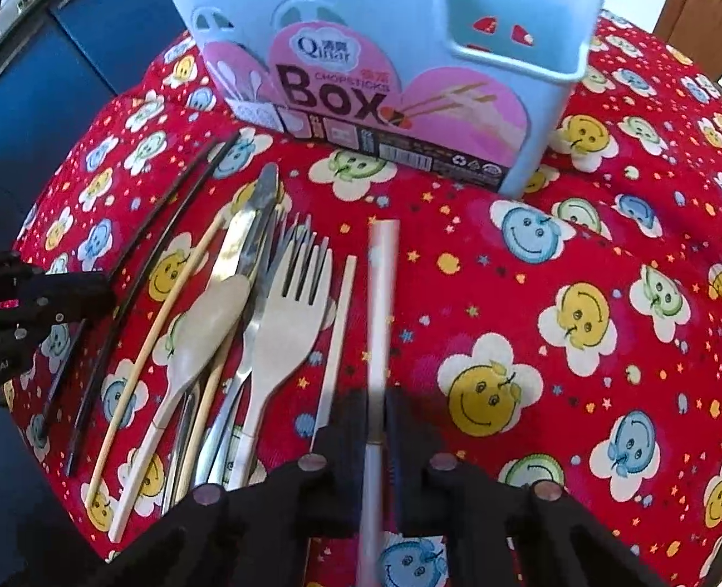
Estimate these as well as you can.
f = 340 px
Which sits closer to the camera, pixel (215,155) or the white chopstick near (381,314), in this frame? The white chopstick near (381,314).
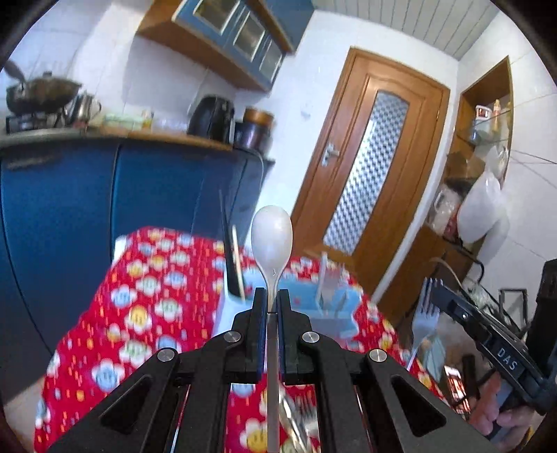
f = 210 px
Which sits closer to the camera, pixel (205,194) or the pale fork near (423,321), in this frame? The pale fork near (423,321).
